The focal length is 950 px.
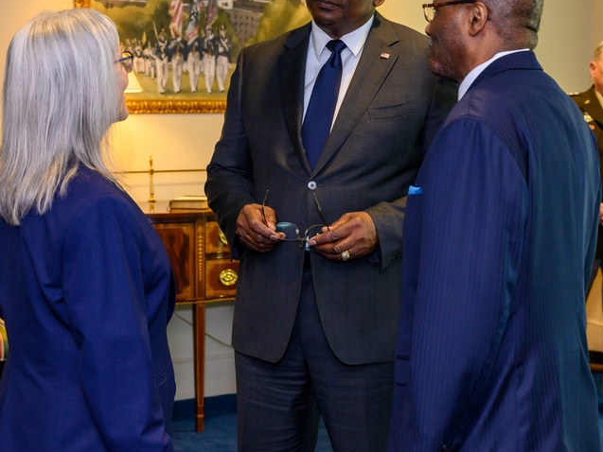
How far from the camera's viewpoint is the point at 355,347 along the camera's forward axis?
2475 mm

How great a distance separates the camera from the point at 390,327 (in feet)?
8.35

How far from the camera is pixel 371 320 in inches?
99.2

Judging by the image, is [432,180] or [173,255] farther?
[173,255]

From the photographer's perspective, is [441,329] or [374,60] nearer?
[441,329]

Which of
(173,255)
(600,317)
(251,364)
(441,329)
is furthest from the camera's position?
(600,317)

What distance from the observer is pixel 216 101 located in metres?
5.40

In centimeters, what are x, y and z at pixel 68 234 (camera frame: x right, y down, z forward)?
(-42, 1, 176)

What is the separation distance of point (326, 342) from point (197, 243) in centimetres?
250

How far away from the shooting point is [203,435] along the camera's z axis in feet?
16.2

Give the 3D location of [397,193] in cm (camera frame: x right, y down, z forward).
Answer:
(26, -9, 261)

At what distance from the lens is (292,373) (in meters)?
2.55

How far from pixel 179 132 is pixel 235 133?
8.50ft

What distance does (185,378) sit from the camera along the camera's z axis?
5.53 m

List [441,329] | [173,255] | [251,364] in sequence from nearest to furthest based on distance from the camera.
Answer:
[441,329] < [251,364] < [173,255]

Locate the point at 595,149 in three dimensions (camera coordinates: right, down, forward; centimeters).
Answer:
(61, -16, 195)

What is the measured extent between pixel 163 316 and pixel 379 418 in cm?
81

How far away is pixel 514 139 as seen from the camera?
1662mm

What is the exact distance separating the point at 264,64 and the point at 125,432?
1.33 m

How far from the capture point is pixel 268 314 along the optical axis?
8.40ft

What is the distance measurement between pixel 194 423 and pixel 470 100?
3792mm

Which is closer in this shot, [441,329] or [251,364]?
[441,329]

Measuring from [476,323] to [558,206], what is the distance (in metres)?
0.28
